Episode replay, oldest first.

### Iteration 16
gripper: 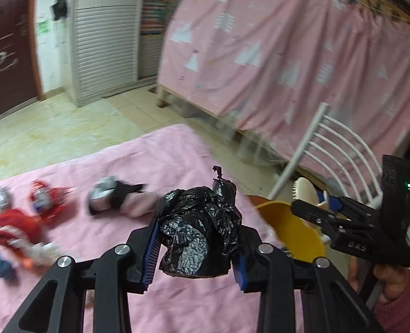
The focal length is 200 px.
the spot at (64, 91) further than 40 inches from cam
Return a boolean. true
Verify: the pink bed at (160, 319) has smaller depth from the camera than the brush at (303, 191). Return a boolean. true
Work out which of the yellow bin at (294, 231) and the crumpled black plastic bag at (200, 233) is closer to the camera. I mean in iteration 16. the crumpled black plastic bag
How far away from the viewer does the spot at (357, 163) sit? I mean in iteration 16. 39.9 inches

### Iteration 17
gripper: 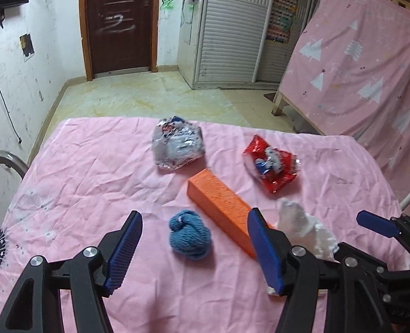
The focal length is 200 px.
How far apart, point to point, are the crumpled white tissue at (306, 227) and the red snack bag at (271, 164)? 3.6 inches
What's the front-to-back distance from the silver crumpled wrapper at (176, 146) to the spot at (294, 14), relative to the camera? 54.8 inches
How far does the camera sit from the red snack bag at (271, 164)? 8.2 inches
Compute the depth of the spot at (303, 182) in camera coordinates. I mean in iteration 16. 8.7 inches
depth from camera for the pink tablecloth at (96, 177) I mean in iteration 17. 7.4 inches
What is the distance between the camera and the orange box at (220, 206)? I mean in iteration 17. 6.5 inches
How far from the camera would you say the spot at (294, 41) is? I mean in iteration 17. 74.3 inches
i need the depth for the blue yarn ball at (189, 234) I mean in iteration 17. 5.5 inches
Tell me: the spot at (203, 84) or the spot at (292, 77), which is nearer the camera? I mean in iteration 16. the spot at (292, 77)
